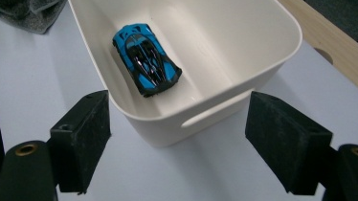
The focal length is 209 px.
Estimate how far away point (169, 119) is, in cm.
16.8
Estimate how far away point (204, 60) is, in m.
0.347
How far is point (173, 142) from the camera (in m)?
0.274
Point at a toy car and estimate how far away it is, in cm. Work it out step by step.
Pixel: (147, 59)
Opposite edges: (127, 68), (162, 48)
Span in pixels = sqrt((162 - 127)^2 + (68 - 48)^2) = 40 px
Real span: about 6.2 cm
Distance from the camera = focal length * real span / span in pixels = 209 * 6.2 / 40 = 32.4 cm
